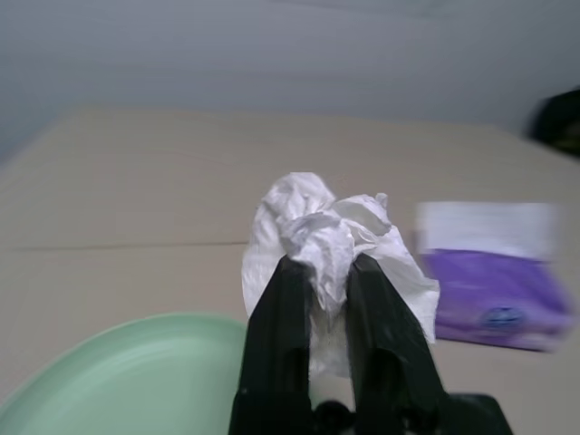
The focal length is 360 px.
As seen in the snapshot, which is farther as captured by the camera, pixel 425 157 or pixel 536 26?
pixel 536 26

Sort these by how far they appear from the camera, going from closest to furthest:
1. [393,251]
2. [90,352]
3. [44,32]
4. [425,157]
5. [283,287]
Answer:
1. [283,287]
2. [393,251]
3. [90,352]
4. [425,157]
5. [44,32]

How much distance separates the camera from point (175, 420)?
22.5cm

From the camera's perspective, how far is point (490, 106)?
126.9 cm

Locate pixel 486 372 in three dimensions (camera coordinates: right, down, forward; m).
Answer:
(0.162, 0.130, 0.298)

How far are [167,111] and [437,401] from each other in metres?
0.986

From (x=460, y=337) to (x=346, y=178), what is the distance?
37.2cm

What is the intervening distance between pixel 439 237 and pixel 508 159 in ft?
2.169

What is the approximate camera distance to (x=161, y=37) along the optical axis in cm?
100.8

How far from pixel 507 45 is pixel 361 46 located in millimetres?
486

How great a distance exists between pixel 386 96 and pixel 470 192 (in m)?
0.663

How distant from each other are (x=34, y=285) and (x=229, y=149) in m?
0.449

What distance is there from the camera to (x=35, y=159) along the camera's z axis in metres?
0.584

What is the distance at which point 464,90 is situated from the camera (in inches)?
47.82

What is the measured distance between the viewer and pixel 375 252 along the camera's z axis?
12.0cm

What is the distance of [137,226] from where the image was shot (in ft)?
1.436

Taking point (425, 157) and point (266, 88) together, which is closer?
point (425, 157)

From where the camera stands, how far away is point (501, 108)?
1.281 metres

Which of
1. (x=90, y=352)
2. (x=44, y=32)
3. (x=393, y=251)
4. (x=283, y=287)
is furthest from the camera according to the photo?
(x=44, y=32)

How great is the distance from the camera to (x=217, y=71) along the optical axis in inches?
42.52

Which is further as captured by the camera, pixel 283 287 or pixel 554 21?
pixel 554 21

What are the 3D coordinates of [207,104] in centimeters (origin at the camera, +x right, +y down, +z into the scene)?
(-27.9, -37.1, 113.8)

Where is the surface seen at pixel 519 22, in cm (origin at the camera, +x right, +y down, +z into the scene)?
(69.6, -61.1, 108.9)
